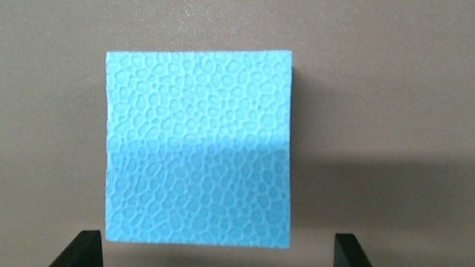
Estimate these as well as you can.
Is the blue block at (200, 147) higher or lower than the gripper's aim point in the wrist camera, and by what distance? up by 4.9 centimeters
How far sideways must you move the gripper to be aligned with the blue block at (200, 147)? left by 0.4 centimeters
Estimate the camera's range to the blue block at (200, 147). 12.1 centimeters
